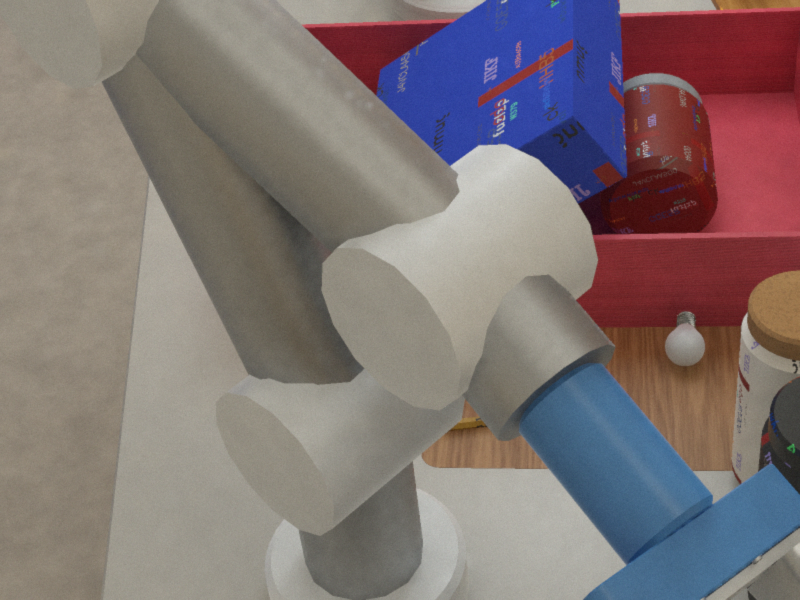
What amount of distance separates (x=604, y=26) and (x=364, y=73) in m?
0.220

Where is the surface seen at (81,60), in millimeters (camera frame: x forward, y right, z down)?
(662, -136, -102)

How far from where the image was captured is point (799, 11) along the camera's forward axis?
1.134 meters

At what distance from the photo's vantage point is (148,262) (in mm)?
1106

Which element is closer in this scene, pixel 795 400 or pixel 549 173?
pixel 549 173

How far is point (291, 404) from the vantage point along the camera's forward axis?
72.5 centimetres

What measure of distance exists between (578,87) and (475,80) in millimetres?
108

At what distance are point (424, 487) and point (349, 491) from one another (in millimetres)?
198

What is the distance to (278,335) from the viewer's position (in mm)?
723

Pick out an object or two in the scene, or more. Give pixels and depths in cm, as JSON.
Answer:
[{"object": "jar", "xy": [663, 161], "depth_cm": 101.2}]

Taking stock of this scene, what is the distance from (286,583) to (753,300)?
0.293 m

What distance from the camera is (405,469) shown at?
78.6cm

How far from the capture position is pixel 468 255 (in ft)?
2.146

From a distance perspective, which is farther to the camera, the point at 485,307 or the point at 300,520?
the point at 300,520

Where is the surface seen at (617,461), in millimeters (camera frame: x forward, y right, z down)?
(641, 90, 67)

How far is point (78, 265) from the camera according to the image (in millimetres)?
2441

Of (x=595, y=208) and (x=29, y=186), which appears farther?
(x=29, y=186)

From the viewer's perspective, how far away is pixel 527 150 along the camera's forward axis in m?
0.954
